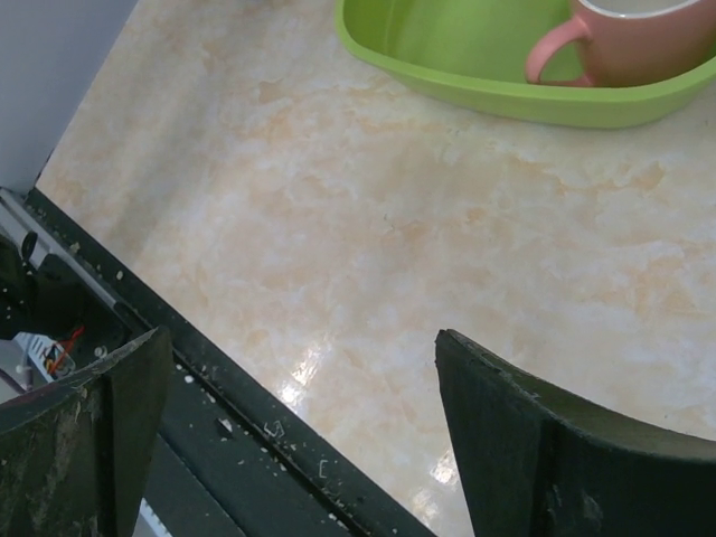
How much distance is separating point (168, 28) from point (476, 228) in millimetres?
493

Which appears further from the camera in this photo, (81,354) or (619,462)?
(81,354)

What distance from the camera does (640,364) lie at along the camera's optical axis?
309 mm

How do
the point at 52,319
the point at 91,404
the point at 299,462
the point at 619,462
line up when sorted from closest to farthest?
the point at 619,462, the point at 91,404, the point at 299,462, the point at 52,319

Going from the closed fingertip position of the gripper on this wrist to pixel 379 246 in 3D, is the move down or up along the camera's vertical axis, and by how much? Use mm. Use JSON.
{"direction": "up", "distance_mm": 39}

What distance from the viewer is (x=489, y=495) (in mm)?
108

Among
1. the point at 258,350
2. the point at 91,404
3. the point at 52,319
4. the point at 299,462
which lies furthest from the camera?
the point at 52,319

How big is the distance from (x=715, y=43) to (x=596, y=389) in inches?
8.22

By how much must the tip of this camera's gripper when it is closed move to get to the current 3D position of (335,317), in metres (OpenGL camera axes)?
(-0.003, -0.019, -0.254)

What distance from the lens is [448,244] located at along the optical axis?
378mm

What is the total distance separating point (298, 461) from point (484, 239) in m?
0.227

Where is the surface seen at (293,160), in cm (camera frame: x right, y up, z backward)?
(-6.3, 10.4, -46.2)

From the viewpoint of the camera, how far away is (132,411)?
0.362 feet

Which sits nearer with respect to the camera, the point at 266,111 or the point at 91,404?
the point at 91,404

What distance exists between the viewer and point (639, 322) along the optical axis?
315 mm

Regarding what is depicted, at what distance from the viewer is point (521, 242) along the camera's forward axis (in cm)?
35.7

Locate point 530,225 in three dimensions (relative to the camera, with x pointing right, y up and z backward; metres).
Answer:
(0.123, 0.031, -0.357)

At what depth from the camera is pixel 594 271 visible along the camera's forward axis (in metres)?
0.333

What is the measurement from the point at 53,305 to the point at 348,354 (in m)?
0.329

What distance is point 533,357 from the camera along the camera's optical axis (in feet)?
1.096

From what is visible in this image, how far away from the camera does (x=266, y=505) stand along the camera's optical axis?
37.9cm

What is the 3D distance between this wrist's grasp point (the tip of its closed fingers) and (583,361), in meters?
0.240

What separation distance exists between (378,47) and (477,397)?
0.372 metres

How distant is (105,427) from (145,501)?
0.397m

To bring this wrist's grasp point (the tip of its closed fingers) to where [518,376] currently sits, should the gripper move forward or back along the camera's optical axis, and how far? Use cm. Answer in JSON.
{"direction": "back", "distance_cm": 4.0}

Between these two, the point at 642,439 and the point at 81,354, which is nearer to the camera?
the point at 642,439

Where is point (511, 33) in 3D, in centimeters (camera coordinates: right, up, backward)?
(12.2, 18.9, -39.9)
